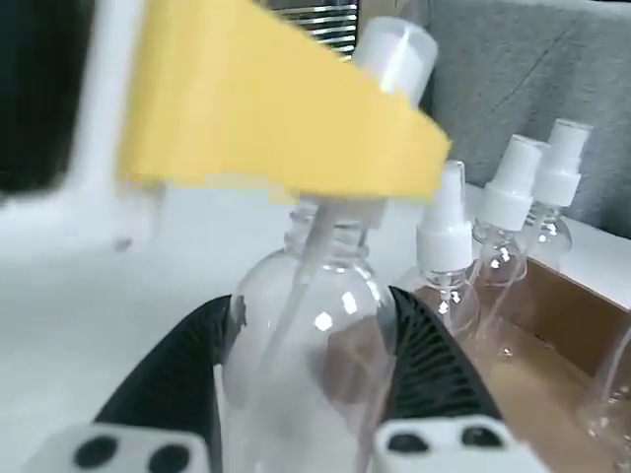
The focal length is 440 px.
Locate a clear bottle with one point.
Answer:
(306,325)

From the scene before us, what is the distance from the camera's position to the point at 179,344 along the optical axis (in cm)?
10.1

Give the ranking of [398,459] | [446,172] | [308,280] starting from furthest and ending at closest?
[446,172], [308,280], [398,459]

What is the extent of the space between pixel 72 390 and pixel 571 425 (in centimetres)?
27.8

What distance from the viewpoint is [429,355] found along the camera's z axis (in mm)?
101

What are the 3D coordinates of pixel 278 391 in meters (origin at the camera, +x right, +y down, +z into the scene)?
(-0.012, 0.039, 0.112)

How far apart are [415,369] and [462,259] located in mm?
87

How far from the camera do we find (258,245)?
37.8cm

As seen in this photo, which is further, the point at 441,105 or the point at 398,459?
the point at 441,105

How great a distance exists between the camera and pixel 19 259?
1.133 ft

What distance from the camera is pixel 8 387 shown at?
24.9cm

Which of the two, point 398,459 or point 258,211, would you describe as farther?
point 258,211

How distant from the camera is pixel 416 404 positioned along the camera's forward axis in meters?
0.086

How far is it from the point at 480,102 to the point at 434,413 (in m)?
0.412

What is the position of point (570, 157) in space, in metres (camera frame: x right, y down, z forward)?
(0.119, -0.039, 0.218)

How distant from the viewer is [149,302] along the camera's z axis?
0.314 meters

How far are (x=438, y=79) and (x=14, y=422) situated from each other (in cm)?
44.9

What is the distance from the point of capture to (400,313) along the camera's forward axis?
120 mm
